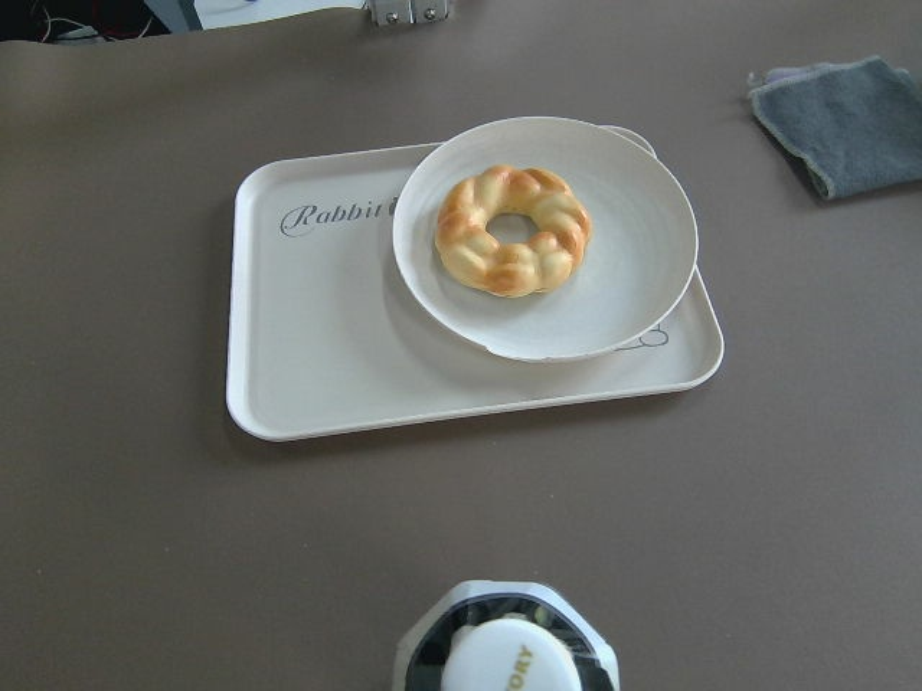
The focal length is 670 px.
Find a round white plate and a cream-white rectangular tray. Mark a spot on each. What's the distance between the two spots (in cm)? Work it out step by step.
Round white plate: pixel (636, 272), depth ≈ 45.0 cm
Cream-white rectangular tray: pixel (334, 351), depth ≈ 43.2 cm
Offset across the image ≈ 20.6 cm
Depth offset = 45.0 - 43.2 = 1.8 cm
Distance = √(offset across the image² + depth offset²) = √(20.6² + 1.8²) = 20.7 cm
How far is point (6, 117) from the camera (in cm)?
54.6
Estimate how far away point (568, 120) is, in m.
0.489
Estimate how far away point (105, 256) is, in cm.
47.5
